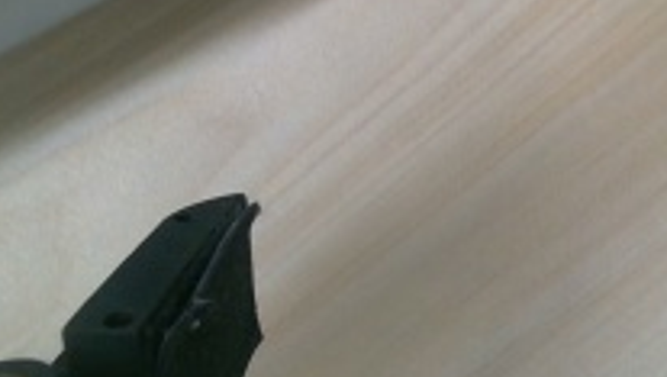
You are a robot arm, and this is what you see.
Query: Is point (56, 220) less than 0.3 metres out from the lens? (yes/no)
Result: Yes
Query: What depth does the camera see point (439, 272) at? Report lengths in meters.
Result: Approximately 0.196 metres.
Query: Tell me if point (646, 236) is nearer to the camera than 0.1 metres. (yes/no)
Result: No
